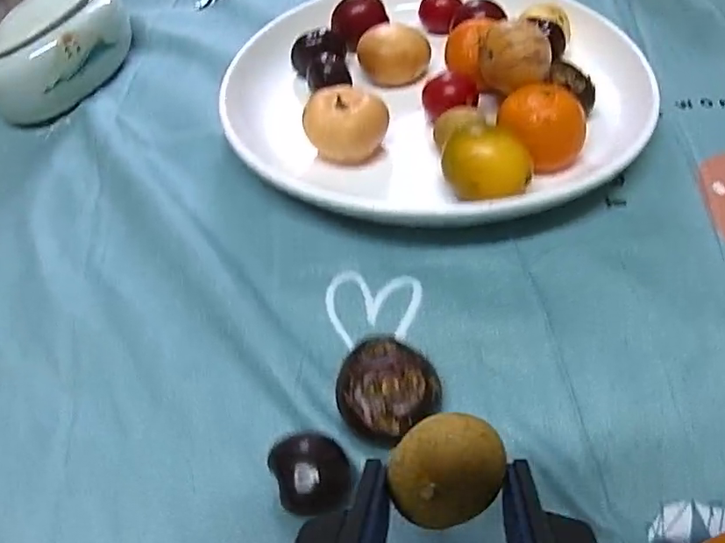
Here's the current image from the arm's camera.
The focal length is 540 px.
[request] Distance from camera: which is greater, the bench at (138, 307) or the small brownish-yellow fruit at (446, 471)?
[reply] the bench
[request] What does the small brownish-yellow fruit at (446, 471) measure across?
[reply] 2.8 cm
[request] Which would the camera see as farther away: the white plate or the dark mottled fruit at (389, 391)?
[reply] the white plate
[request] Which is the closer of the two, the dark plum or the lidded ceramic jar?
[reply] the dark plum
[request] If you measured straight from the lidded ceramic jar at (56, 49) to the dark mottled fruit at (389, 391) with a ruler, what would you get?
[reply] 35.9 cm
